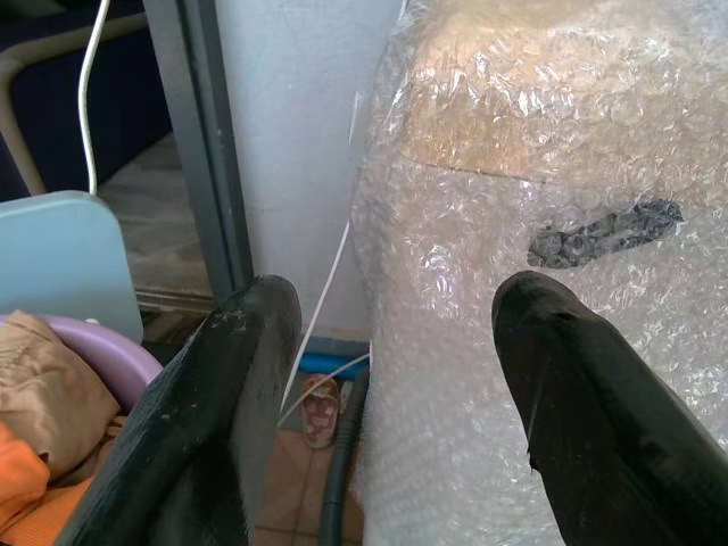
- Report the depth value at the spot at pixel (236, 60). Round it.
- ~73 cm
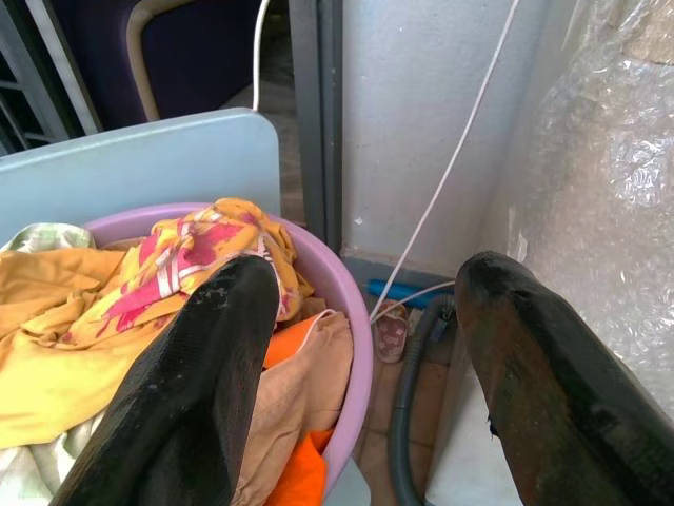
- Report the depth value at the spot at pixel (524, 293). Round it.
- ~8 cm
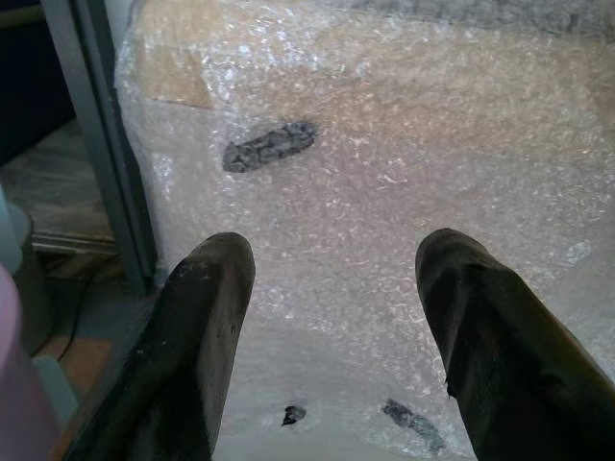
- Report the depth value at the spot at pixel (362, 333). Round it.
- ~25 cm
